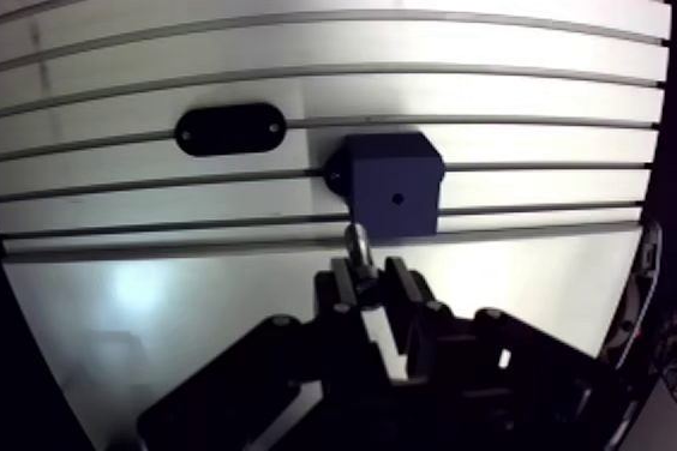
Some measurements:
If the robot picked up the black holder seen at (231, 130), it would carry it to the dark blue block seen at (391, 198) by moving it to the right in the frame.
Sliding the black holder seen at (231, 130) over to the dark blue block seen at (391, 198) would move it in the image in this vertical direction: down.
